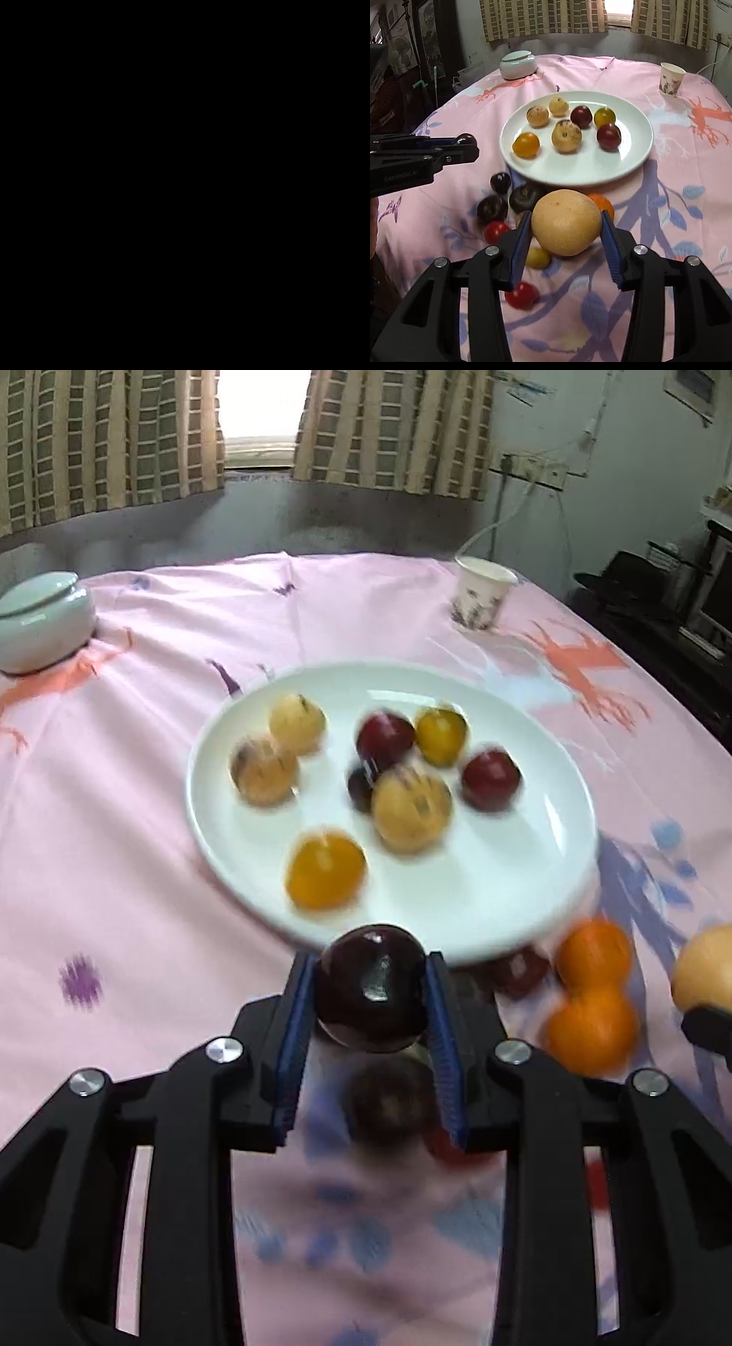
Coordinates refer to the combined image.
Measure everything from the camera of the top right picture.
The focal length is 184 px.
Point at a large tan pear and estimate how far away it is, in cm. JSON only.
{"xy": [567, 222], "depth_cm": 10.0}
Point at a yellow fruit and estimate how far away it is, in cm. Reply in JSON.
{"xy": [537, 258], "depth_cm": 16.9}
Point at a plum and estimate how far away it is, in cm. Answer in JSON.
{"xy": [466, 138], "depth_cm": 16.8}
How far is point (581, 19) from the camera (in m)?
0.809
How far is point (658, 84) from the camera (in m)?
0.468
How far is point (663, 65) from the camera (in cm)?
38.5
